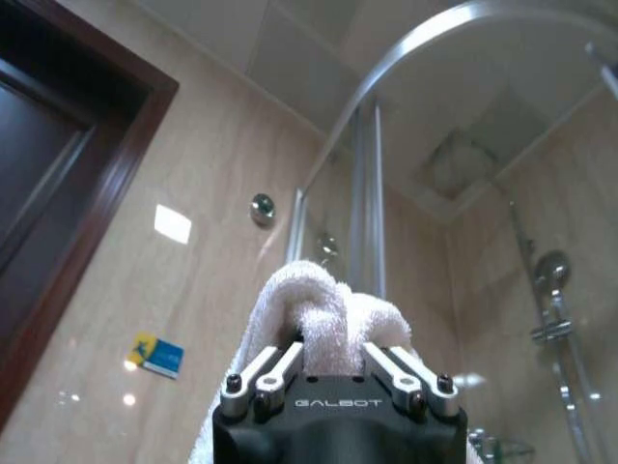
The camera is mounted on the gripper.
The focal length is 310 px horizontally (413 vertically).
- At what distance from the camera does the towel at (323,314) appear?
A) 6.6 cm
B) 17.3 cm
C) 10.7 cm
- B)
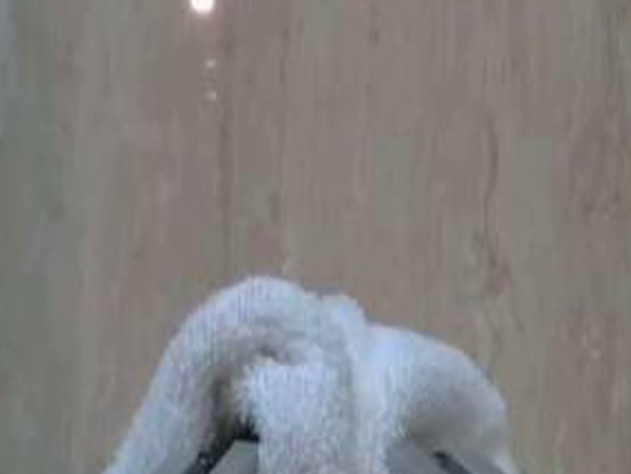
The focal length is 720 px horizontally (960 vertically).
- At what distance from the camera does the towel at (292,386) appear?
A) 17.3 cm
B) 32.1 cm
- A)
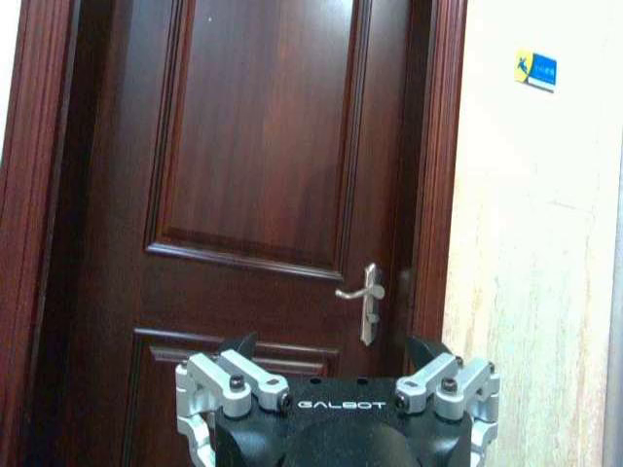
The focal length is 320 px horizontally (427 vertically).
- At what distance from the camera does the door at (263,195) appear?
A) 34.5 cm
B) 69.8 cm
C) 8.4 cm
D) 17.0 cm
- B)
